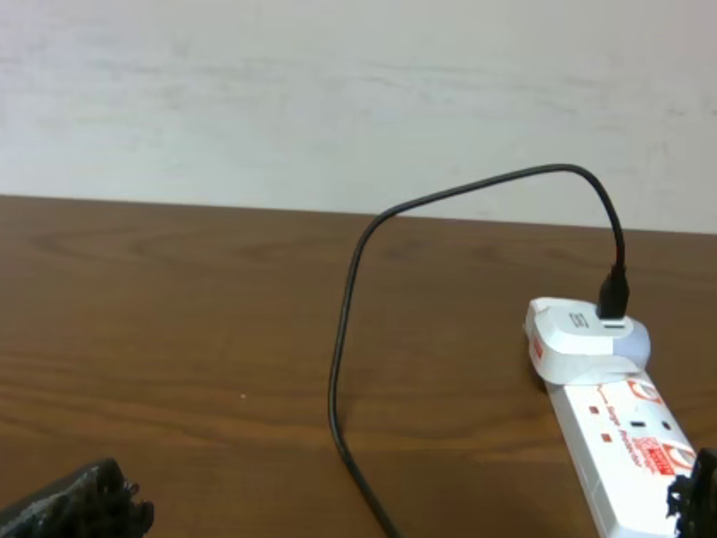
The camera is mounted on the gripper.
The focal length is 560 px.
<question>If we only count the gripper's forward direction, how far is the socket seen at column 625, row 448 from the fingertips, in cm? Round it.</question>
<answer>17 cm</answer>
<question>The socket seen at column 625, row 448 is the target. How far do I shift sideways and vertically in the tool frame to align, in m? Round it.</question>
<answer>right: 0.12 m, then down: 0.12 m</answer>
